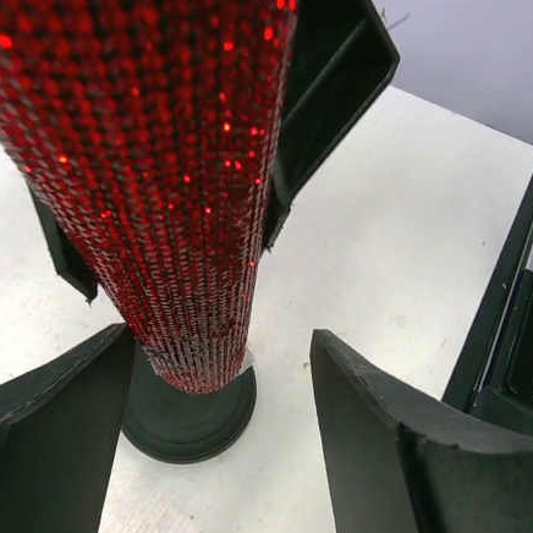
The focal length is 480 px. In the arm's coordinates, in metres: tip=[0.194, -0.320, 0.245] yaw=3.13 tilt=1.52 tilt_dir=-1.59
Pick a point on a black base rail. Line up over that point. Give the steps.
Black base rail: pixel (515, 254)
Spot straight below the gripper: (202, 501)
Gap right in the image: about 0.304 m
Gap up in the image: about 0.241 m
Image right, in the arm's axes = (cos(yaw), sin(yaw)) = (cos(3.13), sin(3.13)) = (-1.000, 0.012)
Image up, in the arm's axes = (-sin(yaw), cos(yaw)) = (-0.012, -1.000)
Move = gap right * image right + gap up * image up = 0.304 * (-1.000, 0.012) + 0.241 * (-0.012, -1.000) = (-0.307, -0.237) m
Goal = tip + move = (0.194, -0.320) + (-0.307, -0.237) = (-0.113, -0.557) m
Length of the move = sqrt((-0.307)^2 + (-0.237)^2) = 0.388 m
Lined up already (within 0.02 m)? 0.388 >= 0.02, so no
